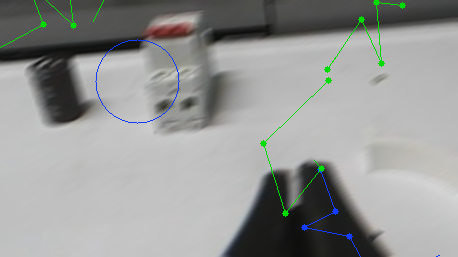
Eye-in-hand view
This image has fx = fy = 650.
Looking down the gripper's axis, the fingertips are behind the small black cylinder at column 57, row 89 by 0.34 m.
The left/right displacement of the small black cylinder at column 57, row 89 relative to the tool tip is 0.18 m to the left.
